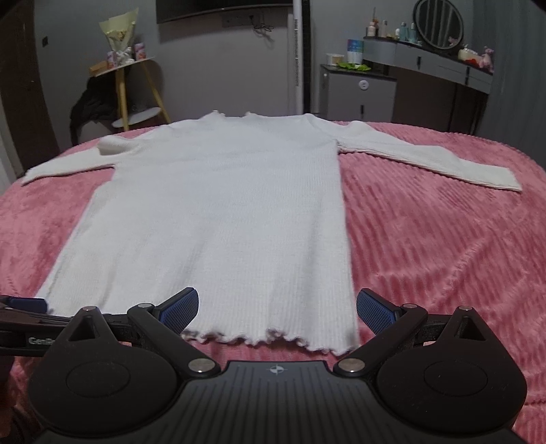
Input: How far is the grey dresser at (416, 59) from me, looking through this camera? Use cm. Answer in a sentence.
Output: The z-distance from the camera to the grey dresser at (416, 59) is 102.6 centimetres.
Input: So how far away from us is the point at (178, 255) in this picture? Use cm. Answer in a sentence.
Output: The depth of the point at (178, 255) is 24.7 centimetres.
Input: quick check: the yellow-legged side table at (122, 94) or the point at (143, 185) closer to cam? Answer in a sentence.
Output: When the yellow-legged side table at (122, 94) and the point at (143, 185) are compared by distance to the camera, the closer is the point at (143, 185).
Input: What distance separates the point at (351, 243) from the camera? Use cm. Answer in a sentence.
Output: The z-distance from the camera to the point at (351, 243) is 26.0 centimetres.
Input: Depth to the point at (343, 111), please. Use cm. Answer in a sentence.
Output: From where the picture was taken, the point at (343, 111) is about 130.1 centimetres away.
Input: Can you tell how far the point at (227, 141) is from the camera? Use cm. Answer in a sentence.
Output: From the lens, the point at (227, 141) is about 44.8 centimetres away.
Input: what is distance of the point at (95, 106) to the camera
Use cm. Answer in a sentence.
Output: The range from the camera to the point at (95, 106) is 132.8 centimetres.
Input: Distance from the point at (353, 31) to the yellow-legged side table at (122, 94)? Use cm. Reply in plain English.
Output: Straight-line distance, the yellow-legged side table at (122, 94) to the point at (353, 31): 155.9 centimetres.
